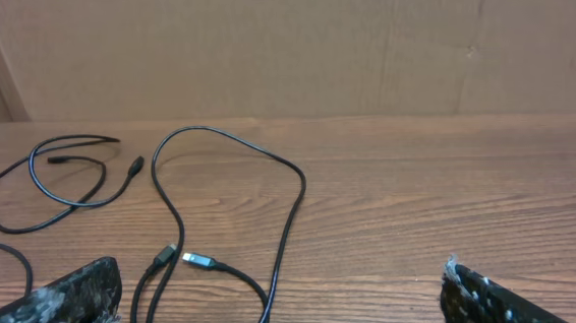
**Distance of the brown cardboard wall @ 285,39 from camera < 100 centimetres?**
Yes

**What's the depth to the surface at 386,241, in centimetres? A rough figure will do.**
34

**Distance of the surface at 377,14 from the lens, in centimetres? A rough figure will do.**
54

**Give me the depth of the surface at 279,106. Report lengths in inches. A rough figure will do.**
24

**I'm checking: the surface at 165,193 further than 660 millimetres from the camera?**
No

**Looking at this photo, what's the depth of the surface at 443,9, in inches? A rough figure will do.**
21

